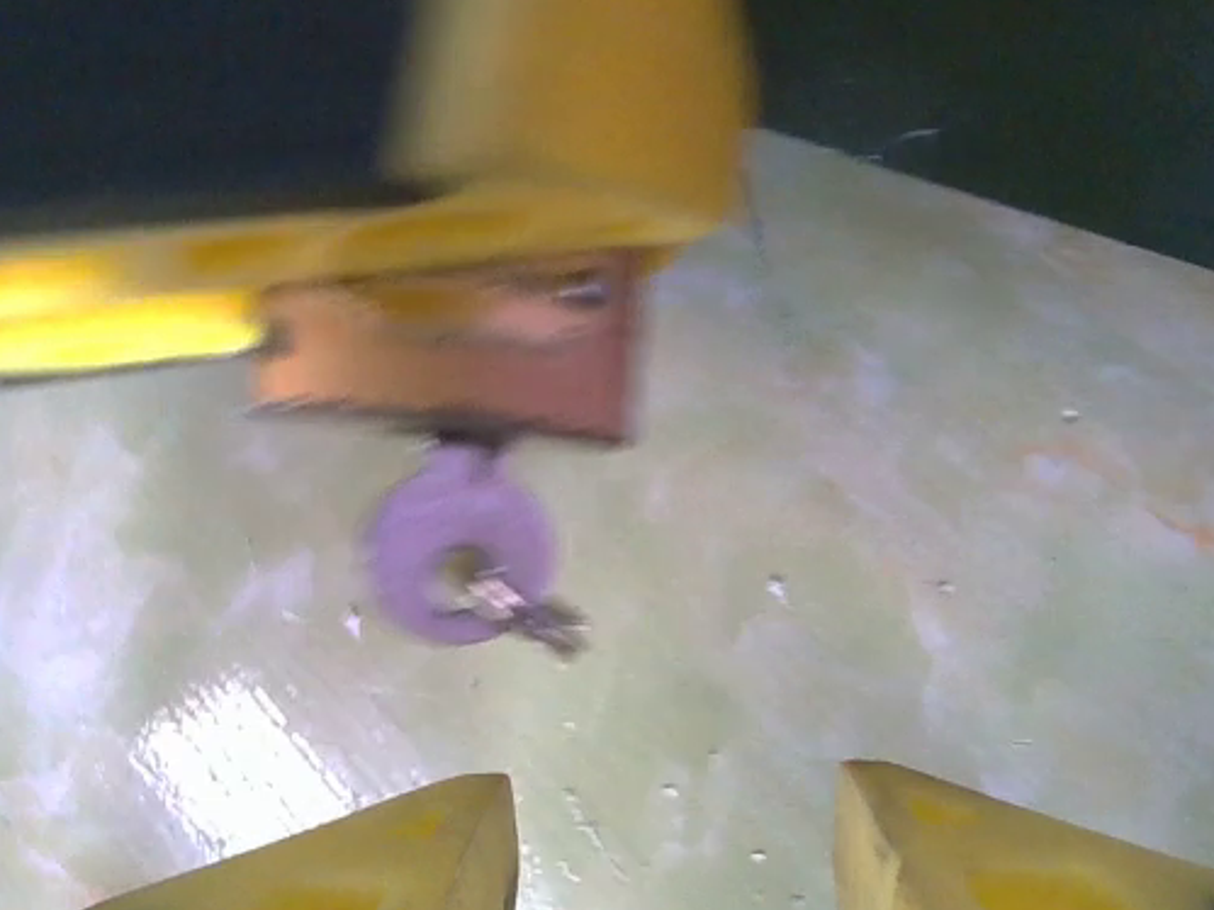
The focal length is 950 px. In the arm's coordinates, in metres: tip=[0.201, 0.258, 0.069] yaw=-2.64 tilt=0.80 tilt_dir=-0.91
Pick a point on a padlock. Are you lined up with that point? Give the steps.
Padlock: at (456, 356)
Going straight down, the gripper lands at: (736, 804)
Offset right in the image ≈ -0.010 m
Offset up in the image ≈ 0.034 m
Image right, in the arm's axes = (cos(yaw), sin(yaw)) = (cos(-2.64), sin(-2.64)) = (-0.877, -0.481)
Image up, in the arm's axes = (-sin(yaw), cos(yaw)) = (0.481, -0.877)
Move = offset right × image right + offset up × image up = -0.010 × (-0.877, -0.481) + 0.034 × (0.481, -0.877) = (0.025, -0.025) m
Goal = tip + move = (0.201, 0.258) + (0.025, -0.025) = (0.226, 0.233) m
Length of the move = √(0.025² + (-0.025)²) = 0.035 m
Lined up (within 0.02 m)? 0.035 ≥ 0.02, so no
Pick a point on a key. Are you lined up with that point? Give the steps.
Key: at (456, 551)
Going straight down, the gripper lands at: (736, 804)
Offset right in the image ≈ -0.013 m
Offset up in the image ≈ 0.021 m
Image right, in the arm's axes = (cos(yaw), sin(yaw)) = (cos(-2.64), sin(-2.64)) = (-0.877, -0.481)
Image up, in the arm's axes = (-sin(yaw), cos(yaw)) = (0.481, -0.877)
Move = offset right × image right + offset up × image up = -0.013 × (-0.877, -0.481) + 0.021 × (0.481, -0.877) = (0.022, -0.012) m
Goal = tip + move = (0.201, 0.258) + (0.022, -0.012) = (0.223, 0.246) m
Length of the move = √(0.022² + (-0.012)²) = 0.025 m
Lined up (within 0.02 m)? 0.025 ≥ 0.02, so no
